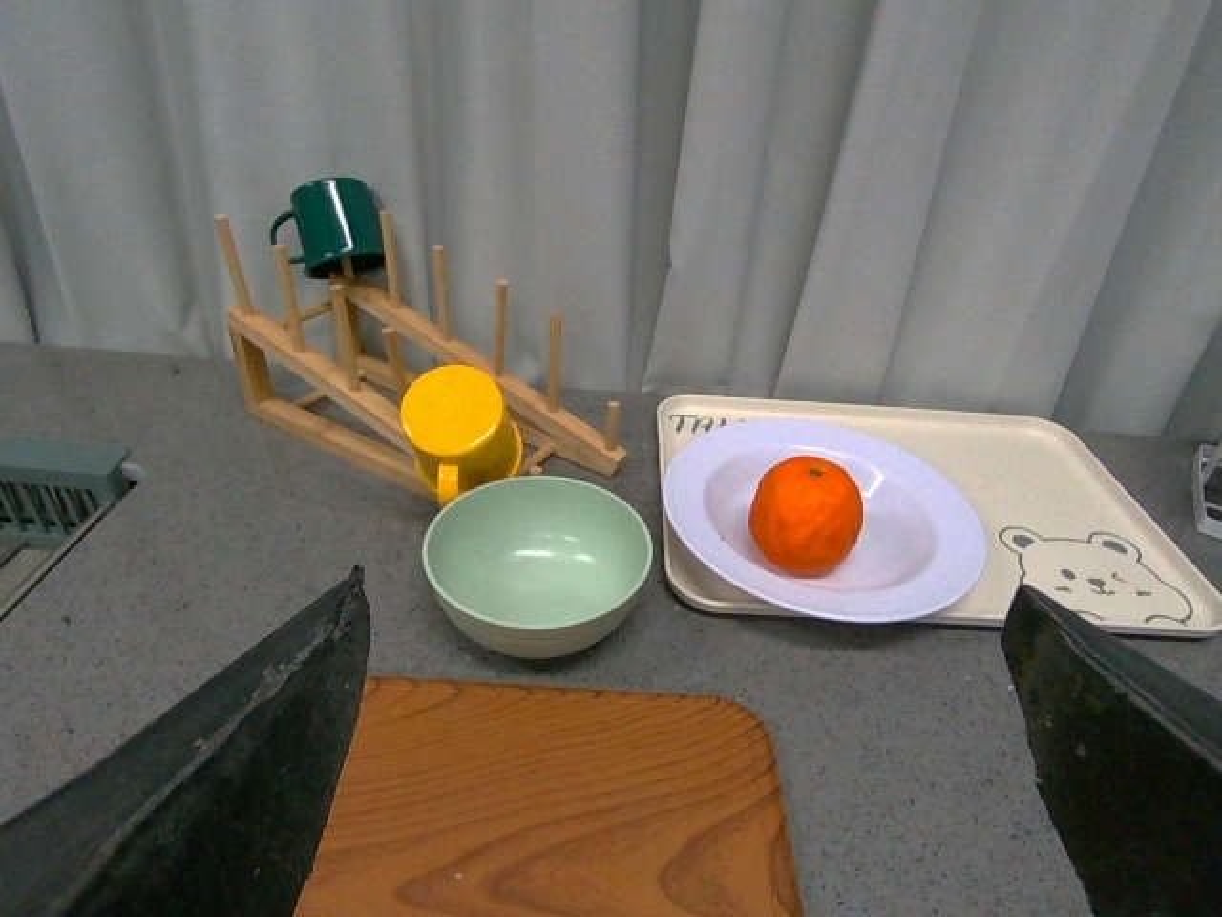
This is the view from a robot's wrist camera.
30 centimeters: is the green bowl wider than that? (yes/no)

No.

what depth is the plate at
Round it.

54 centimeters.

Do you know how wide the orange is? Round it.

7 centimeters.

ok so the tray @ <1066, 530> and the orange, which one is further away from the camera in this shot

The tray.

